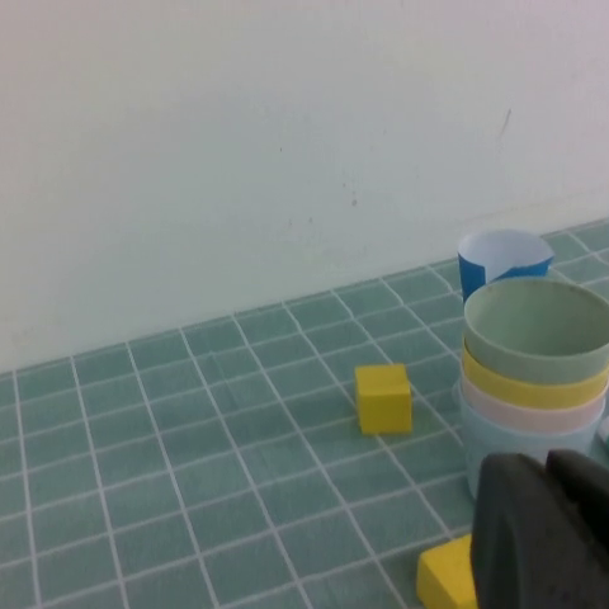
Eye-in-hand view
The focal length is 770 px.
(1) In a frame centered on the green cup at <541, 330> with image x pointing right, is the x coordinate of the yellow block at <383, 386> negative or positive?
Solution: Negative
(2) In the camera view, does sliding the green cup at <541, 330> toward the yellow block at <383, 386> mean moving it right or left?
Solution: Left
